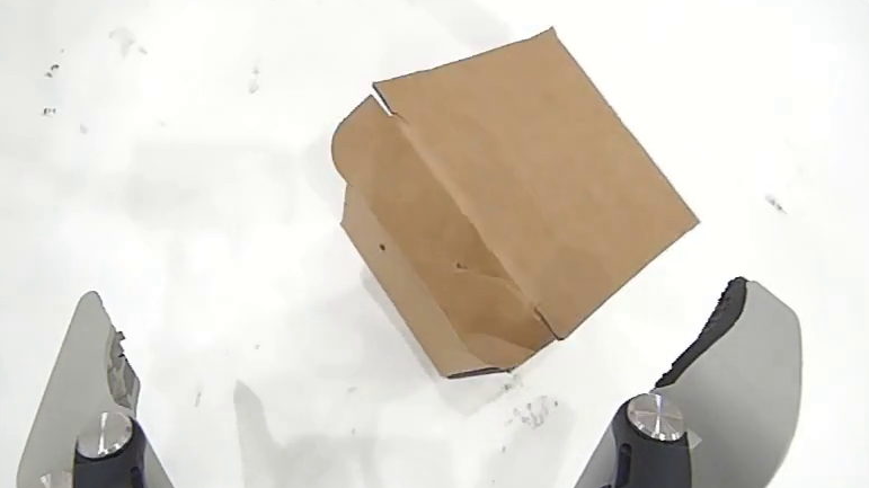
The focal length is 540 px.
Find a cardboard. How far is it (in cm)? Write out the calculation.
Location: (504, 201)
Endpoints: (402, 77), (585, 318)
Apparent size = sqrt((585 - 402)^2 + (318 - 77)^2) = 303 px
Physical size: about 8.3 cm
Distance = focal length * physical size / apparent size = 540 * 8.3 / 303 = 14.8 cm
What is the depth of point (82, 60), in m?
0.248
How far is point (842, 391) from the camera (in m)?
0.242
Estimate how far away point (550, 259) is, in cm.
14.4
